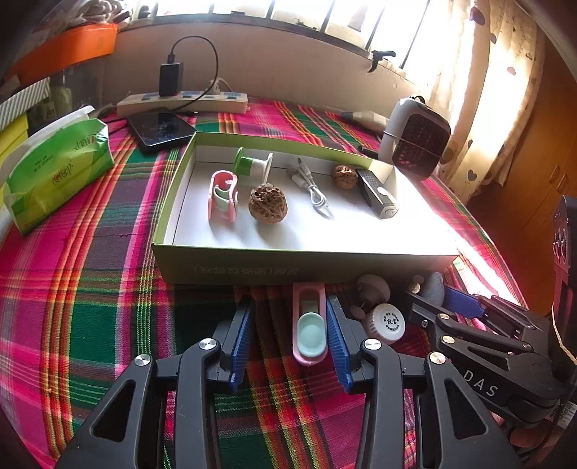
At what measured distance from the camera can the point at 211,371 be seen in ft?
0.22

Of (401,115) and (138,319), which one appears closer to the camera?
(138,319)

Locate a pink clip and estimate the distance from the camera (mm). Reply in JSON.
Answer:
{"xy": [223, 195], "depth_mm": 165}

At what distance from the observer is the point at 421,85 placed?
0.49 metres

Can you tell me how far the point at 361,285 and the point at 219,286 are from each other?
9.1cm

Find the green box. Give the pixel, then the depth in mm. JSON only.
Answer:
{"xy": [299, 269], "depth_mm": 126}

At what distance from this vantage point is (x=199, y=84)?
397 mm

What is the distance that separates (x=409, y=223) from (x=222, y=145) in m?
0.22

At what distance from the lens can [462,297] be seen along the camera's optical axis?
14.4 centimetres

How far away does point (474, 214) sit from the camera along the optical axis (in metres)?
0.78

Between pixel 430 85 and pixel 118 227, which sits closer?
pixel 118 227

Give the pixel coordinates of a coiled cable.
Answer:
(312, 188)

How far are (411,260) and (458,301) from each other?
0.07 metres

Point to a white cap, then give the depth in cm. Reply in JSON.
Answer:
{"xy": [386, 323], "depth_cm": 12.2}

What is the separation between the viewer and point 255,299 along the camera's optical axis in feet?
0.43

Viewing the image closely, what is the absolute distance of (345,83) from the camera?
0.47 metres

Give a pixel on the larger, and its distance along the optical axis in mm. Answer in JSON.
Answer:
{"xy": [268, 204], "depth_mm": 156}

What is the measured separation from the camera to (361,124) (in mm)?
470

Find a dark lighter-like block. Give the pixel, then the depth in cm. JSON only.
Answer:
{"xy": [377, 195], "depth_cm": 21.3}

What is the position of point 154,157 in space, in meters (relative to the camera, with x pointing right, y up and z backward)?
(-0.149, 0.098, -0.201)

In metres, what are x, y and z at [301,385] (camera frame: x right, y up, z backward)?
(0.007, -0.077, -0.104)

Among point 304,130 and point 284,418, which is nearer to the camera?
point 284,418

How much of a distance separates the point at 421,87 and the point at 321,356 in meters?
0.81
